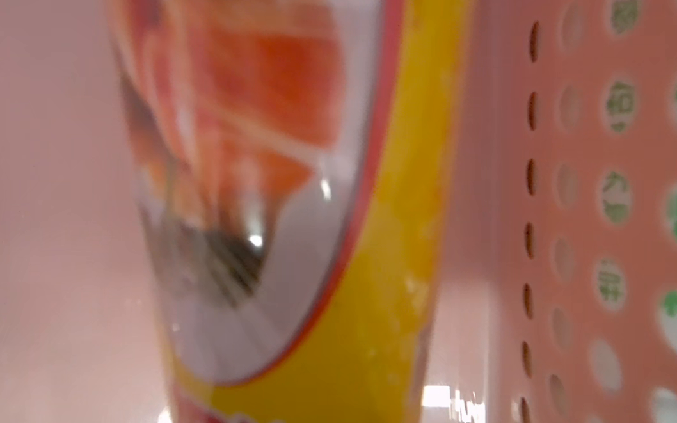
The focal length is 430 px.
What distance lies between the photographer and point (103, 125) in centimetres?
13.1

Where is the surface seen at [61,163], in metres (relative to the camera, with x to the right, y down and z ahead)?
(-0.092, -0.015, 0.133)

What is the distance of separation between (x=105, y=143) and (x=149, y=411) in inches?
3.55

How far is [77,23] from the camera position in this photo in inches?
4.95

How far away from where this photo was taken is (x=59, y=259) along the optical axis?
139mm

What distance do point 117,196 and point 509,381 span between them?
0.134m

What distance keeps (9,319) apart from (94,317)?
0.108 feet

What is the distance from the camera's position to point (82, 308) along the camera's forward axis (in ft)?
0.465

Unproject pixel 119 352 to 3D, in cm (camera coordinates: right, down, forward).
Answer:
(-7.8, 4.6, 14.5)

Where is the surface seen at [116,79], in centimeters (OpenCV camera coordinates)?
(-7.0, -3.9, 12.7)

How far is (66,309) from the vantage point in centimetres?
14.2

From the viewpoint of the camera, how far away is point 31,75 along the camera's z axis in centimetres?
12.8

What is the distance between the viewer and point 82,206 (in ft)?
0.444

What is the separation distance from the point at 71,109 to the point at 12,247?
0.051 metres

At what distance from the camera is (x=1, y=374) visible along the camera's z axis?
146 mm

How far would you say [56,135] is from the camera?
0.131m
